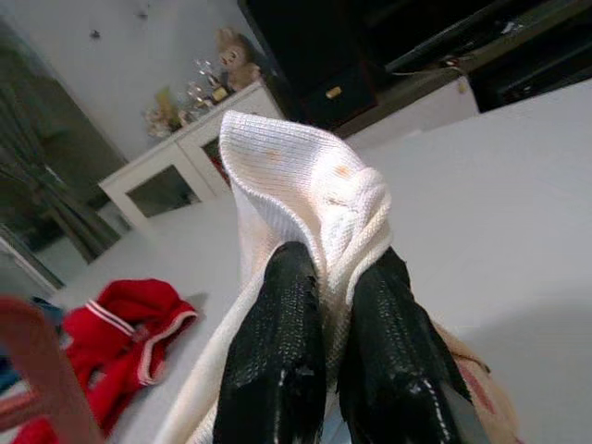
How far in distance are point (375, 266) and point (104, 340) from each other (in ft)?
1.377

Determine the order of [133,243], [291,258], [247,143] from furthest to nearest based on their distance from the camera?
[133,243] → [247,143] → [291,258]

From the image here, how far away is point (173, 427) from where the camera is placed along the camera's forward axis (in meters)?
0.095

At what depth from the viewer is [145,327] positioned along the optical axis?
1.449 ft

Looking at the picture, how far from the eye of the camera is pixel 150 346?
0.426m

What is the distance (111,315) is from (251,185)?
1.240 feet

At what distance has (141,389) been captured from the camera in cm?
42.4

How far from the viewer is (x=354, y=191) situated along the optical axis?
85mm

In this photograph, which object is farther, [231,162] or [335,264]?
[231,162]

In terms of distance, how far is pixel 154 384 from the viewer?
417mm

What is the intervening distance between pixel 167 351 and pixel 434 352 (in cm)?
46.4

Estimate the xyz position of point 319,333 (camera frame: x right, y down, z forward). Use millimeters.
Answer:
(4, 20, 63)

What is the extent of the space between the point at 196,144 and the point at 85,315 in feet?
2.960

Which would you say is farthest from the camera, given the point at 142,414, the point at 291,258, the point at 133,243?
the point at 133,243

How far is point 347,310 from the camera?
0.073 m

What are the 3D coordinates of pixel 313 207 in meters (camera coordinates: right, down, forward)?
(0.004, -0.003, 0.094)

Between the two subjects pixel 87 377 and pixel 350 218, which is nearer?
pixel 350 218

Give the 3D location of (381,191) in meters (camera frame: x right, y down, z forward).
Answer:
(0.019, -0.006, 0.083)

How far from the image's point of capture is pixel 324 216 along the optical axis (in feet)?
0.292

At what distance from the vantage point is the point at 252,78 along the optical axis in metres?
1.392

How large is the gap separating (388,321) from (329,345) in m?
0.015

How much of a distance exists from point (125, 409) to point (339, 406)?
1.405 ft

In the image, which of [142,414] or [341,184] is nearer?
[341,184]
